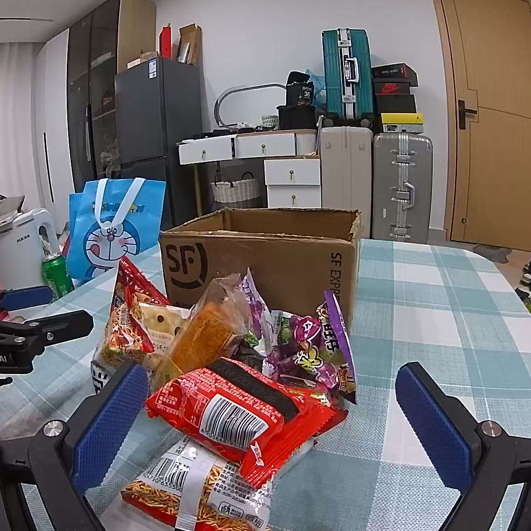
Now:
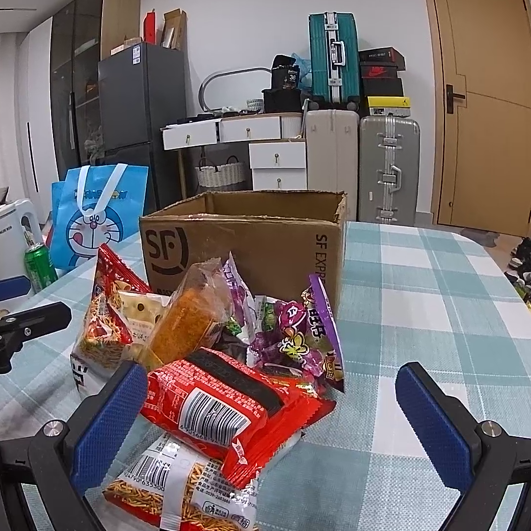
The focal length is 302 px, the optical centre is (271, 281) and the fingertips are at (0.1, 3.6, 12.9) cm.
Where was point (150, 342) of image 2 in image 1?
[170, 353]
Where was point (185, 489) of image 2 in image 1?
[203, 489]
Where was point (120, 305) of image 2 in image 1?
[141, 316]
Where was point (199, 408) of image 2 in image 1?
[219, 412]
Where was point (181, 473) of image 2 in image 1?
[199, 474]
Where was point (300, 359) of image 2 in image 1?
[314, 371]
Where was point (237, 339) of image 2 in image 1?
[254, 351]
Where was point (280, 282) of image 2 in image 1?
[296, 298]
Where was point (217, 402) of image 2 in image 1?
[237, 407]
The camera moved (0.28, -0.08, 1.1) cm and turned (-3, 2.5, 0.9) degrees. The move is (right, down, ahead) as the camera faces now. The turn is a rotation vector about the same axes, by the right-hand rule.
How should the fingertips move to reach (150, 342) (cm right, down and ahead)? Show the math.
Same point in image 1: (170, 353)
Lens distortion: small
With the camera's turn undone = (170, 353) rotated by (3, -2.5, -0.9) degrees = (157, 339)
Shift in x = 157 − 150 = 7 px, too small to triangulate
Depth by eye ≈ 19.1 cm
Right of the camera ≈ -8.2 cm
Down from the camera ≈ 4.2 cm
Offset = (right, down, depth) − fingertips = (-8.2, 4.2, 19.1) − (0.1, 3.6, 12.9) = (-8.3, 0.6, 6.2) cm
Is that point where the fingertips would close? no
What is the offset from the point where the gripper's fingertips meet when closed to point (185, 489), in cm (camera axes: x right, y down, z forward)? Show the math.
Same point in image 1: (203, 489)
Lens distortion: noticeable, but triangulation still works here
With the camera's turn undone = (203, 489) rotated by (3, -2.5, -0.9) degrees = (195, 470)
Shift in y = 470 − 489 = -19 px
Pixels from centre = 470 − 281 = 189 px
Depth = (focal length × move down − pixels from centre × move ahead) / shift = (302 × (-0.08) − 189 × 1.1) / (-19) = (-24.16 − 207.9) / (-19) = -232.06 / (-19) = 12.2 cm
Right of the camera ≈ -4.4 cm
Down from the camera ≈ 10.5 cm
Offset = (right, down, depth) − fingertips = (-4.4, 10.5, 12.2) − (0.1, 3.6, 12.9) = (-4.5, 6.9, -0.7) cm
Is that point where the fingertips would close? no
